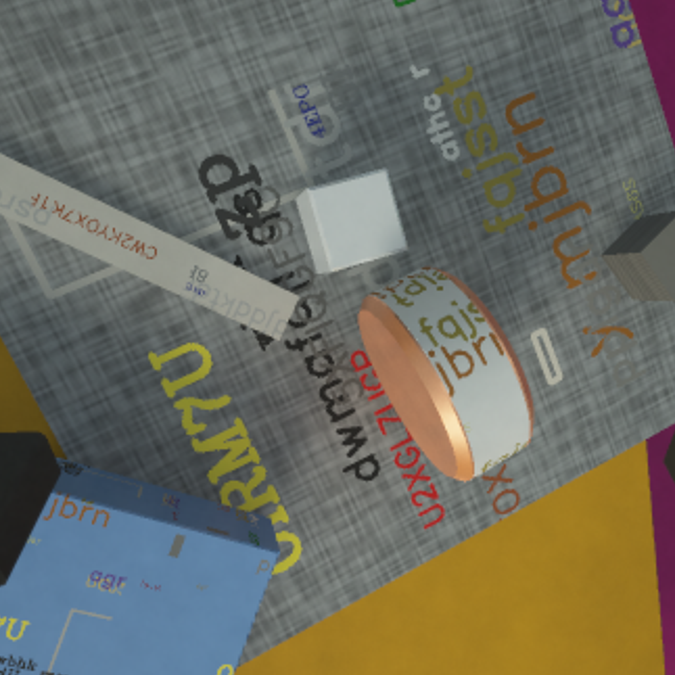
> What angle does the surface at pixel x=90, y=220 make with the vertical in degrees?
about 90 deg
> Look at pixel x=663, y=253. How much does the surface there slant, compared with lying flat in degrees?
about 0 deg
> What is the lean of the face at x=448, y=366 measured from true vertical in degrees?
about 72 deg
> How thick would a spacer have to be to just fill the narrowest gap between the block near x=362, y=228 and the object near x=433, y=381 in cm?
about 0.9 centimeters
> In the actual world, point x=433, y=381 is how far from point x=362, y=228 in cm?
about 7.5 centimeters
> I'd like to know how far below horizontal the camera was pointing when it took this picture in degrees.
about 77 deg
